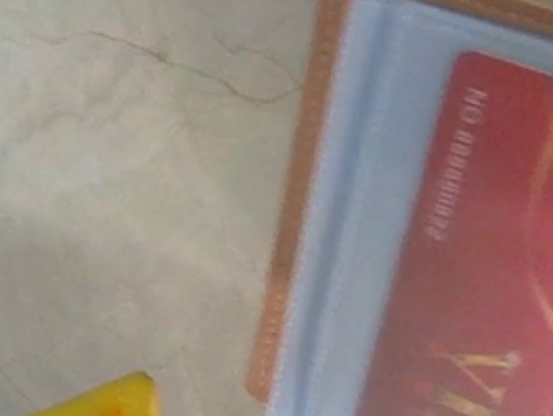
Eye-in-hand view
Prompt: From the camera's viewpoint, is the surface at (404, 194) closer in than the surface at (248, 167)?
Response: yep

Prompt: How far is the surface at (163, 294) from where the picture was taken?
Response: 22.1cm.

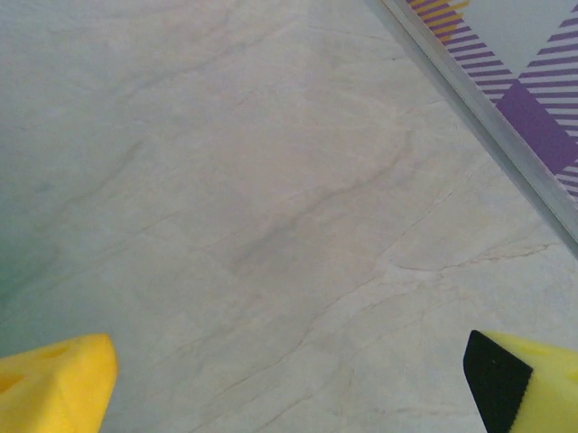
Prompt: From the camera's viewpoint, is the surface at (304, 315) closer in than the surface at (168, 95)?
Response: yep

Prompt: How far is the surface at (227, 173) from where the picture was taken?
Response: 25.9cm.

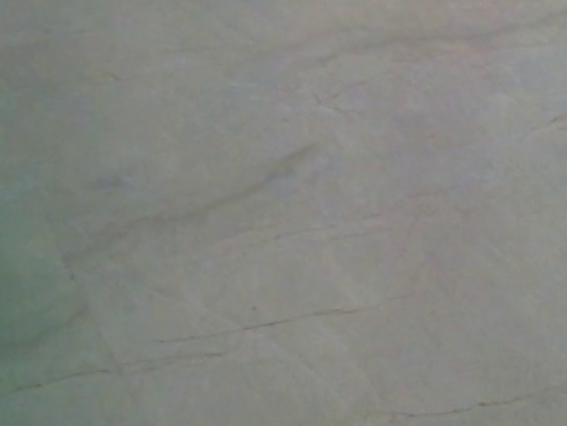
Prompt: From the camera's viewpoint, is the surface at (300, 17) closer in than the surface at (533, 256)?
Response: nope

Prompt: How far is the surface at (158, 189) from where the picture was taken?
Response: 22.4cm.

